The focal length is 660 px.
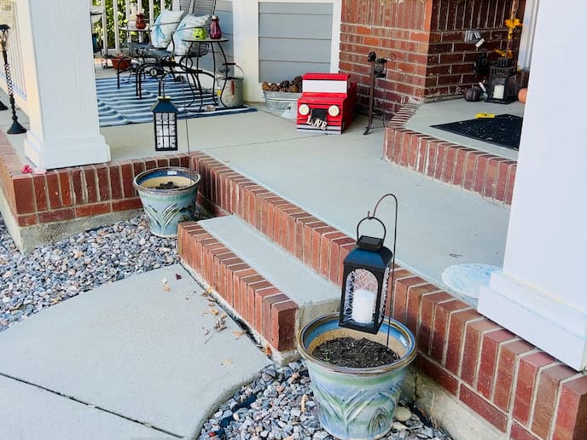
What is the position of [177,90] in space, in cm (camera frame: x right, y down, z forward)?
(-106, -117, 598)

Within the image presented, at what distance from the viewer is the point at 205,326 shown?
8.36 ft

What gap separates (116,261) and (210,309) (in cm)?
78

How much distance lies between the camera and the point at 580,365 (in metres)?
1.63

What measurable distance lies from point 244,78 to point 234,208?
8.12ft

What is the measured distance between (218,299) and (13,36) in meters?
3.17

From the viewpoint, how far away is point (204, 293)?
2803mm

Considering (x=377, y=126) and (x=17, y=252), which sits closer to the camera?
(x=17, y=252)

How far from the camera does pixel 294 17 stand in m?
5.16

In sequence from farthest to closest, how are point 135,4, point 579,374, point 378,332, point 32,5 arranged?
point 135,4, point 32,5, point 378,332, point 579,374

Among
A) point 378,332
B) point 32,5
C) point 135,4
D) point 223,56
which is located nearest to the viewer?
point 378,332

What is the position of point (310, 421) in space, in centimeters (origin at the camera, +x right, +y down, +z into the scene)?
(5, 62, 203)

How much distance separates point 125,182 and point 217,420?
6.03 ft

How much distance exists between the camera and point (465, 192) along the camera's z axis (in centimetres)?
312

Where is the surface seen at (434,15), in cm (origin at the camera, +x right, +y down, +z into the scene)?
(88, -127, 408)

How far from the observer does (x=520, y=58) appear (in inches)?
180

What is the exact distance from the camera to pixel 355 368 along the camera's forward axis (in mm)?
1799

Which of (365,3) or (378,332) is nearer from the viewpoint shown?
(378,332)

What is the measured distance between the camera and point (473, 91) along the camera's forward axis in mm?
4255

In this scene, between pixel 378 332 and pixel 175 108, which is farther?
pixel 175 108

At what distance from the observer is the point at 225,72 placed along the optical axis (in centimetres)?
553

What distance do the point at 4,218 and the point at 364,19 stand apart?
2.73 metres

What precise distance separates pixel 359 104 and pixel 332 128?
0.66m
